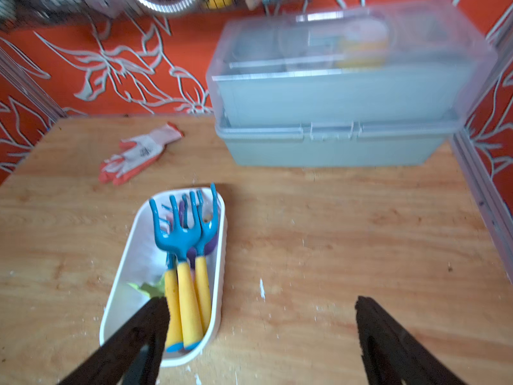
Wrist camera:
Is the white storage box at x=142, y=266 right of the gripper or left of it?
left
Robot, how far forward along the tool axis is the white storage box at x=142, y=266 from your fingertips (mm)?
219 mm
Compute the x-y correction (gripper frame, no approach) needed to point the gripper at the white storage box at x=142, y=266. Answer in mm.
221 mm to the left, 196 mm down
